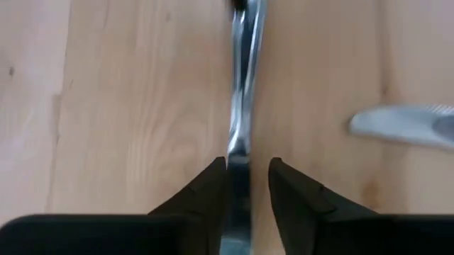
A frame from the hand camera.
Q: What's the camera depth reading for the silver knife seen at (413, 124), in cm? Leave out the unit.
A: 11.8
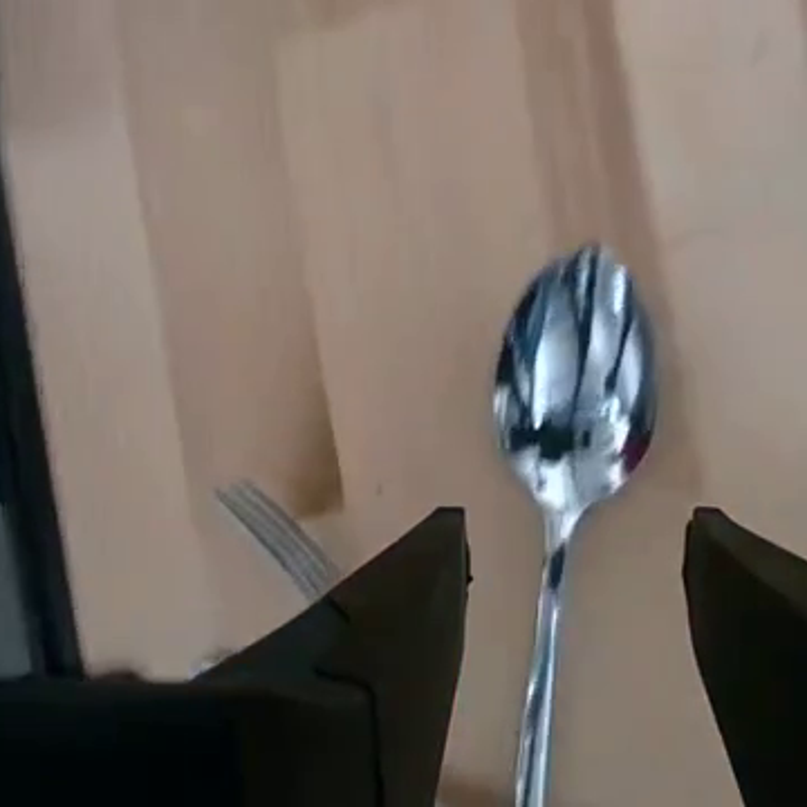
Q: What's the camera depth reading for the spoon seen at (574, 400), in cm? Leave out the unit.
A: 16.9
